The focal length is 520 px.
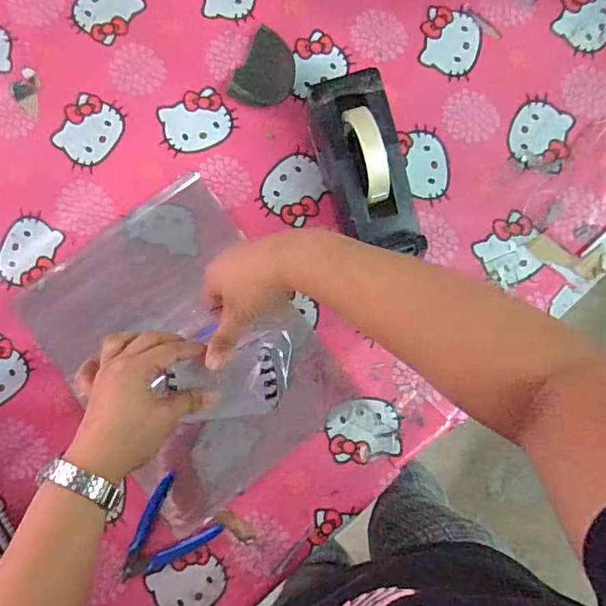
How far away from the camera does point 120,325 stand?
0.582 metres

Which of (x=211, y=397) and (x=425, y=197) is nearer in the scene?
(x=211, y=397)

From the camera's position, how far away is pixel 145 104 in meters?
0.610

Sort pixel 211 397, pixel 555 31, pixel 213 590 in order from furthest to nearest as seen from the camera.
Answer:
pixel 555 31 > pixel 213 590 > pixel 211 397

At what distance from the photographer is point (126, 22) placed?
621 millimetres

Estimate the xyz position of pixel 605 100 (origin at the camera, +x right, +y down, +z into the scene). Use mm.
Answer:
(350, -235, 597)

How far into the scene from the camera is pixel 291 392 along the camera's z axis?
22.87 inches

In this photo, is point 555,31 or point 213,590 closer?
point 213,590

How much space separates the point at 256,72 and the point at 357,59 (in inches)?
4.76

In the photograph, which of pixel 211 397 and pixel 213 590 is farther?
pixel 213 590

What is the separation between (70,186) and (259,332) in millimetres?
279

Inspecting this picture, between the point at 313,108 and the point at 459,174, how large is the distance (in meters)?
0.190

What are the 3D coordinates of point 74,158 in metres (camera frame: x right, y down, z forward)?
(-0.267, -0.169, 0.601)

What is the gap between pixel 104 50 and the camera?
61.6 centimetres

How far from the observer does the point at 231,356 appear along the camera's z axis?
44.3 cm

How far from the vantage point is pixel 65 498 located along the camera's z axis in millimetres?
354

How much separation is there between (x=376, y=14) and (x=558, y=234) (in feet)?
1.103

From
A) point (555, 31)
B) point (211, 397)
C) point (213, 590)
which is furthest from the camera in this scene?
point (555, 31)

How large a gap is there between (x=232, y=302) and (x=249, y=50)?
34.7 cm

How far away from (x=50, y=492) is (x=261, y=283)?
21.0 centimetres

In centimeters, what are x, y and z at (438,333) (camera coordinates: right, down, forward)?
(9.1, 2.1, 34.9)

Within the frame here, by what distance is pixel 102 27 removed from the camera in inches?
24.29

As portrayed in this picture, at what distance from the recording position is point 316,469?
0.571 meters
